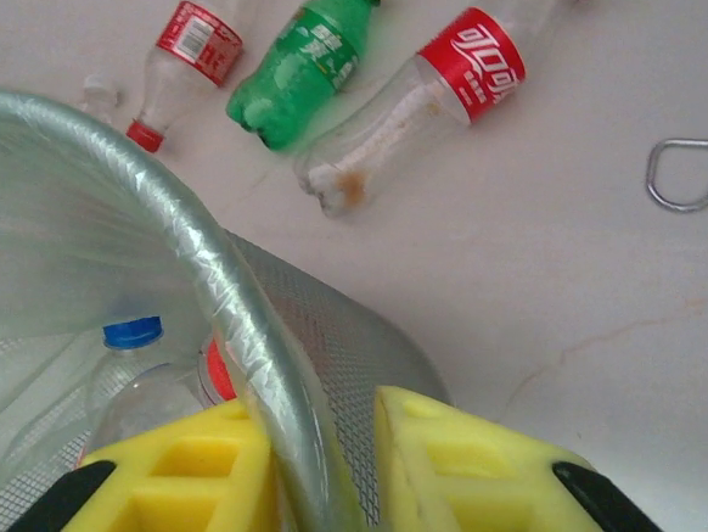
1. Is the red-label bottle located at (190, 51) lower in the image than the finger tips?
no
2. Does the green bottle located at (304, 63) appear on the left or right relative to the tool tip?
left
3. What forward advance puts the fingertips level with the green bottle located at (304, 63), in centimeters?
around 30.0 centimeters
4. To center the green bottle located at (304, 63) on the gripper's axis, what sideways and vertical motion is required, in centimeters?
2.1 centimeters to the left, 3.0 centimeters up
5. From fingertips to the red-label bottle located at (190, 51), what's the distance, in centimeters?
around 37.1 centimeters
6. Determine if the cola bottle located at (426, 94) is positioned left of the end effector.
no
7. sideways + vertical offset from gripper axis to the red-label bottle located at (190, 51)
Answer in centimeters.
11.8 centimeters to the left, 3.4 centimeters up
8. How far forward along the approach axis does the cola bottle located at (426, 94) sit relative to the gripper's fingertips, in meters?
around 0.249 meters
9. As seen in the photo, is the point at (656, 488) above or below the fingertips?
below
